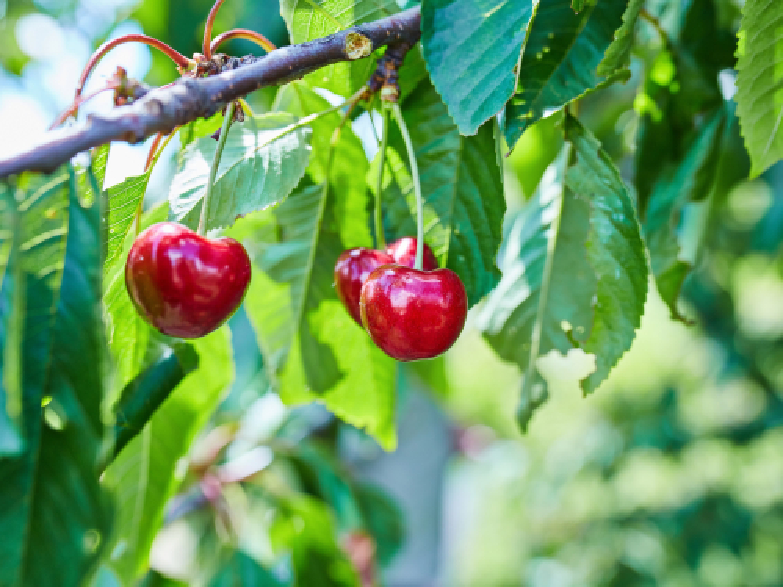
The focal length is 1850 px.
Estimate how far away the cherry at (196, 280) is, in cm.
38.9
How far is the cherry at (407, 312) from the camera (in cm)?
39.3
